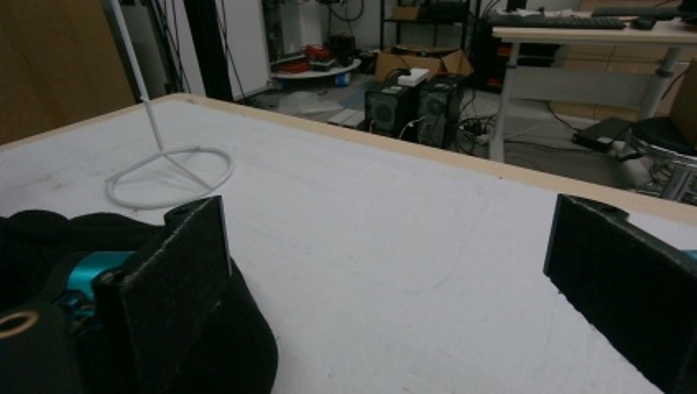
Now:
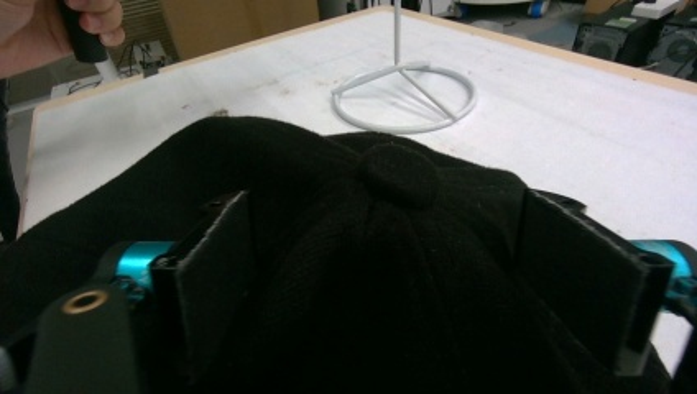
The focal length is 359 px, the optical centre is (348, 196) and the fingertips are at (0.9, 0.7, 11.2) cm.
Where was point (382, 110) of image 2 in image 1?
[153, 190]
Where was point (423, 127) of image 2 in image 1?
[185, 198]
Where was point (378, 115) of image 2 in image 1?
[149, 195]
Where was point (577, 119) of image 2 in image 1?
[302, 174]
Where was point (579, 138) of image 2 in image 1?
[298, 187]
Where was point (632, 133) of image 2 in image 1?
[335, 179]
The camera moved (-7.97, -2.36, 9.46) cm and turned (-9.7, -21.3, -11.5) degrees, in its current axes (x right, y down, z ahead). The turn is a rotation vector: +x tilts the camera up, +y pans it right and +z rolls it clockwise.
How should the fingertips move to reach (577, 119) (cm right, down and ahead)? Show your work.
Same point in image 1: (302, 174)
Lens distortion: small
Without the rotation = (302, 174) rotated by (9.7, 21.3, 11.5) degrees = (450, 115)
Parallax in x = 450 - 577 = -127 px
Pixels from centre = 450 - 348 = 102 px
Depth = (focal length × move right - pixels from centre × move ahead) / parallax = (359 × (-7.97) - 102 × 9.46) / (-127) = (-2861.23 - 964.92) / (-127) = -3826.15 / (-127) = 30.1 cm
Right of the camera ≈ 19.5 cm
Down from the camera ≈ -6.6 cm
Offset = (right, down, depth) - fingertips = (19.5, -6.6, 30.1) - (0.9, 0.7, 11.2) = (18.6, -7.3, 18.9) cm
Would the fingertips close on that exact spot? no
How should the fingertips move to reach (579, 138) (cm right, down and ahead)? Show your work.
Same point in image 1: (298, 187)
Lens distortion: small
Without the rotation = (298, 187) rotated by (9.7, 21.3, 11.5) degrees = (442, 128)
Parallax in x = 442 - 579 = -137 px
Pixels from centre = 442 - 348 = 94 px
Depth = (focal length × move right - pixels from centre × move ahead) / parallax = (359 × (-7.97) - 94 × 9.46) / (-137) = (-2861.23 - 889.24) / (-137) = -3750.47 / (-137) = 27.4 cm
Right of the camera ≈ 17.8 cm
Down from the camera ≈ -4.5 cm
Offset = (right, down, depth) - fingertips = (17.8, -4.5, 27.4) - (0.9, 0.7, 11.2) = (16.9, -5.2, 16.2) cm
Would the fingertips close on that exact spot? no
